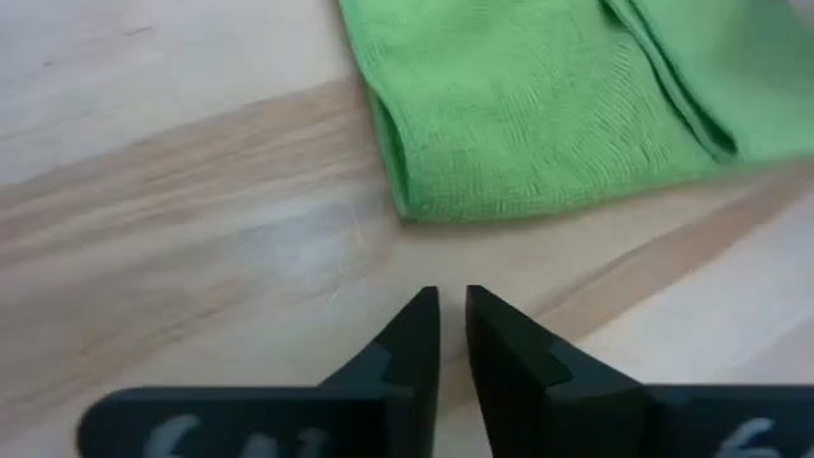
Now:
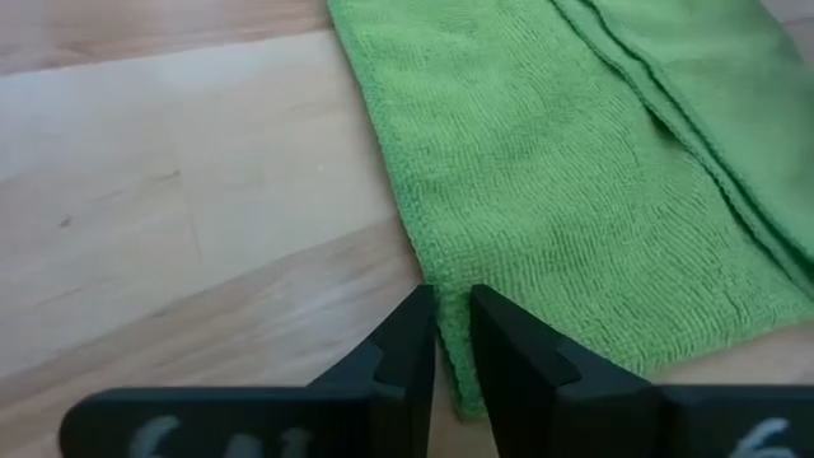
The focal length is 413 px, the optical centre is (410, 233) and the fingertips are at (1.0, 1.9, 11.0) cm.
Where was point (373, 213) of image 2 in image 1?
[332, 72]
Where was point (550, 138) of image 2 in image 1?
[502, 14]
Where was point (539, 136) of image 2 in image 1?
[492, 13]
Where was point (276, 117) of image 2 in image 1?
out of view
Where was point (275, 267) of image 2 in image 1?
[245, 111]
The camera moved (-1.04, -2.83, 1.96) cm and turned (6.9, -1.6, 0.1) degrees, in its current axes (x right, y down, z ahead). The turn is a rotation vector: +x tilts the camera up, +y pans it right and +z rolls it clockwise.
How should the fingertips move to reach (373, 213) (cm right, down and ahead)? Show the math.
Same point in image 1: (332, 72)
Lens distortion: small
Without the rotation = (332, 72) rotated by (-6.9, 1.6, -0.1) degrees = (346, 128)
Parallax in y = 128 - 213 = -85 px
Pixels from centre = 128 - 233 = -105 px
Depth = (focal length * move down - pixels from centre * move ahead) / parallax = (413 * (-2.83) - (-105) * 1.96) / (-85) = (-1168.79 - (-205.8)) / (-85) = -962.99 / (-85) = 11.3 cm
Right of the camera = (x - centre x) * depth / focal length = (373 - 410) * 11.3 / 413 = -1.0 cm
Down from the camera = (y - centre y) * depth / focal length = (213 - 233) * 11.3 / 413 = -0.5 cm
From the fingertips = (right, down, depth) - fingertips = (-1.0, -0.5, 11.3) - (1.0, 1.9, 11.0) = (-2.0, -2.4, 0.3) cm
Between the fingers? no
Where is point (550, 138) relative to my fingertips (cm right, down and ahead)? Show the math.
Same point in image 1: (502, 14)
Lens distortion: small
Without the rotation = (502, 14) rotated by (-6.9, 1.6, -0.1) degrees = (509, 73)
Parallax in y = 73 - 138 = -65 px
Pixels from centre = 73 - 233 = -160 px
Depth = (focal length * move down - pixels from centre * move ahead) / parallax = (413 * (-2.83) - (-160) * 1.96) / (-65) = (-1168.79 - (-313.6)) / (-65) = -855.19 / (-65) = 13.2 cm
Right of the camera = (x - centre x) * depth / focal length = (550 - 410) * 13.2 / 413 = 4.5 cm
Down from the camera = (y - centre y) * depth / focal length = (138 - 233) * 13.2 / 413 = -3.0 cm
From the fingertips = (right, down, depth) - fingertips = (4.5, -3.0, 13.2) - (1.0, 1.9, 11.0) = (3.5, -4.9, 2.2) cm
Between the fingers? no
